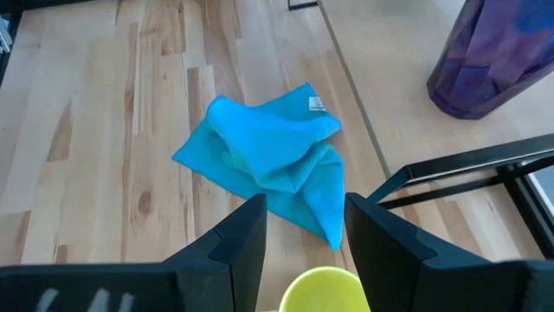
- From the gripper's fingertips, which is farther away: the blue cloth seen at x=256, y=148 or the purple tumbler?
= blue cloth
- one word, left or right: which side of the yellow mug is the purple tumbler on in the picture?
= right
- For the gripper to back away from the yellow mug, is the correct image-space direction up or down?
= up
